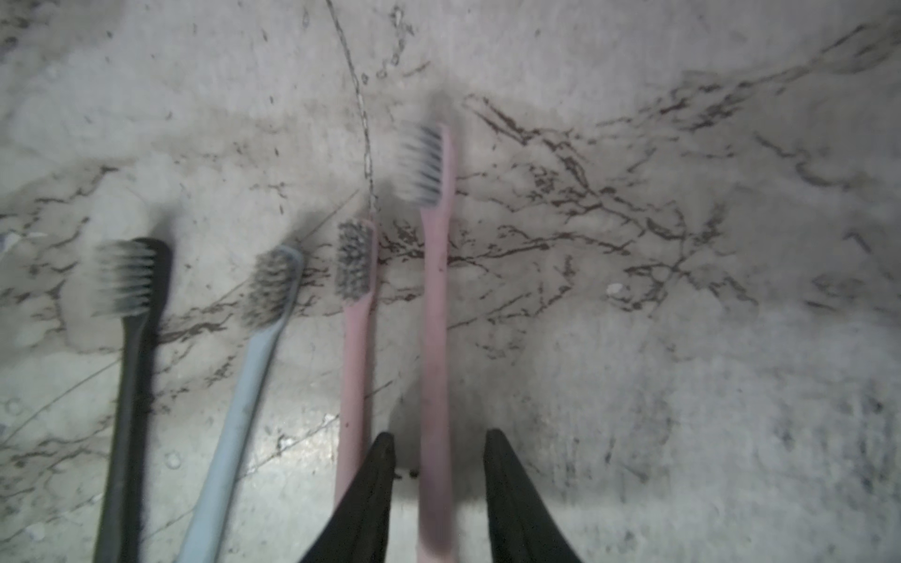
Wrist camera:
I need to know which of the black toothbrush at column 128, row 390 and the light-blue toothbrush at column 243, row 390 is closer to the gripper fingertips.
The light-blue toothbrush.
Relative to the gripper, how far over to the left or right is the slim pale-pink plastic toothbrush at column 435, row 317?
0.002 metres to the left.
How far from the camera would you say the slim pale-pink plastic toothbrush at column 435, row 317 is?
The depth is 0.091 metres.
